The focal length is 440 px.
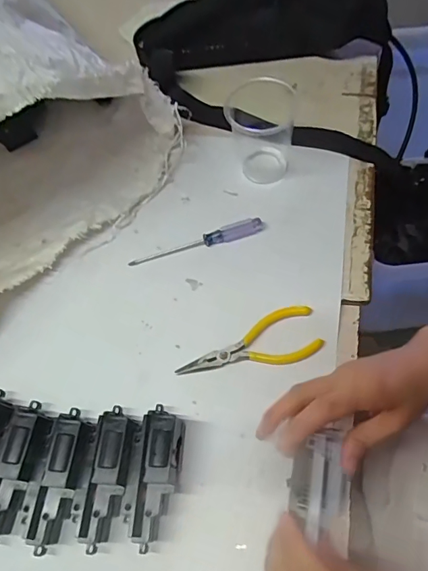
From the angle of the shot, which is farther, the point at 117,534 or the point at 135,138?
the point at 135,138

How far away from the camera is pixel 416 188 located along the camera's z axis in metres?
1.211

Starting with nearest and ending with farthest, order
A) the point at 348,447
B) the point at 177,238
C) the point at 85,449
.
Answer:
the point at 348,447 → the point at 85,449 → the point at 177,238

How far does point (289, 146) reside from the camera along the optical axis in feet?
1.519

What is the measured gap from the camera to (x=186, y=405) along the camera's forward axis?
1.196 ft

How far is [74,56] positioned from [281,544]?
0.432 metres

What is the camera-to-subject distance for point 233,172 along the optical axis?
45.7 centimetres

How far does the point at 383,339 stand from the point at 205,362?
77.9 cm

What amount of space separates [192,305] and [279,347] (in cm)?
9.0

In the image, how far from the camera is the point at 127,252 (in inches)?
16.92

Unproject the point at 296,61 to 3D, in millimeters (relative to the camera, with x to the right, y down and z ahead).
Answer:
(96, -249, 524)

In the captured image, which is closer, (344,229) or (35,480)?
(35,480)

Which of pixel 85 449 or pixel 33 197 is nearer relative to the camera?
pixel 85 449

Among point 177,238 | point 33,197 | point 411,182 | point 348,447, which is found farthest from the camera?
point 411,182

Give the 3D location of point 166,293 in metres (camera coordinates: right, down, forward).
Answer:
(-0.042, 0.010, 0.413)

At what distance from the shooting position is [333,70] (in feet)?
1.691

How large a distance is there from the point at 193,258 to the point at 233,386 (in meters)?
0.127

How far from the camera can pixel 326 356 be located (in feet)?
1.192

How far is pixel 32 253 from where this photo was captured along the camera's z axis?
43.9 centimetres

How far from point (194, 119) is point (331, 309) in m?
0.259

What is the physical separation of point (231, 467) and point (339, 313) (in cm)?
16.4

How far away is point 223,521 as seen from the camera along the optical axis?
31.7 cm

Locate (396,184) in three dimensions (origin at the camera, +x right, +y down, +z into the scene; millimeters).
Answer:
(516, -278, 1224)
